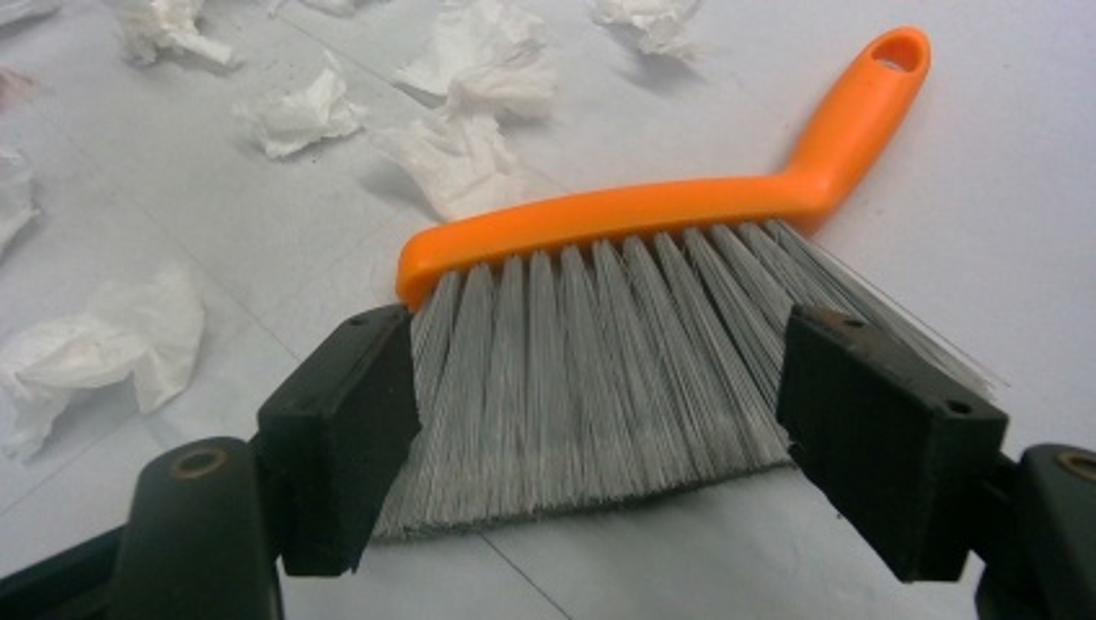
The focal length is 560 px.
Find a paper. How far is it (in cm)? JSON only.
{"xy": [290, 122], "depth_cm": 18.7}
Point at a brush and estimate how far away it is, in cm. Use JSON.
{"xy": [598, 303], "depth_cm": 13.9}
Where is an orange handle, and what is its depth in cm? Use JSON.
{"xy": [797, 195], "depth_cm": 15.4}
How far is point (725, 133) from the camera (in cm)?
19.3
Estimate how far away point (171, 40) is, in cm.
20.5
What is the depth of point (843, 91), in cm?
18.4
